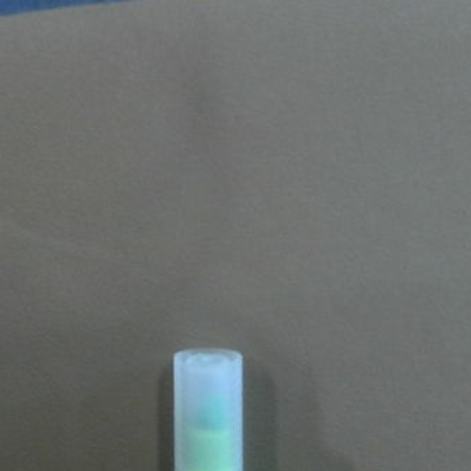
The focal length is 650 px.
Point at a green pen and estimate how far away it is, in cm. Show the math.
Position in the image: (207, 373)
Opposite edges: (175, 429), (241, 429)
Size in pixels = 241 - 175 = 66 px
Real size: about 1.6 cm
Distance = focal length * real size / size in pixels = 650 * 1.6 / 66 = 15.8 cm
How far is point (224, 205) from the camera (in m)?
0.158
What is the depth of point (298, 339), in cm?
15.7
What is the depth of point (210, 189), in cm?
15.8
